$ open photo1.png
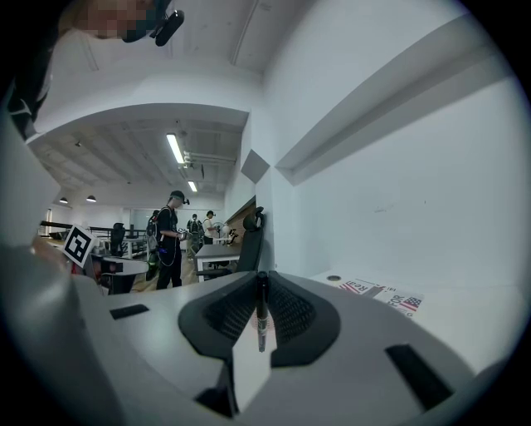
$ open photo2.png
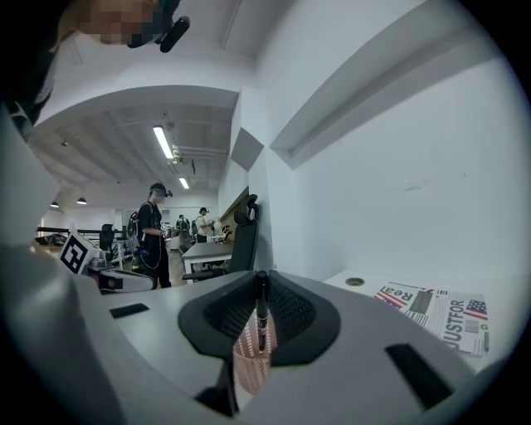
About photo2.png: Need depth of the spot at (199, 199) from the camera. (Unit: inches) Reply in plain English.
I'd say 200.2 in.

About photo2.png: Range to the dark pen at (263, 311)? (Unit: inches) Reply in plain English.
It's about 4.2 in away.

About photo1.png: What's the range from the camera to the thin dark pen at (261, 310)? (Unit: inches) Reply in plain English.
Roughly 4.1 in from the viewpoint.

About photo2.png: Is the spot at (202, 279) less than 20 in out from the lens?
no

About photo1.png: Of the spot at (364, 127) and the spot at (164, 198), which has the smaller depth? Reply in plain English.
It's the spot at (364, 127).

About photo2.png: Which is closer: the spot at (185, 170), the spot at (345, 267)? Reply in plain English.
The spot at (345, 267) is in front.

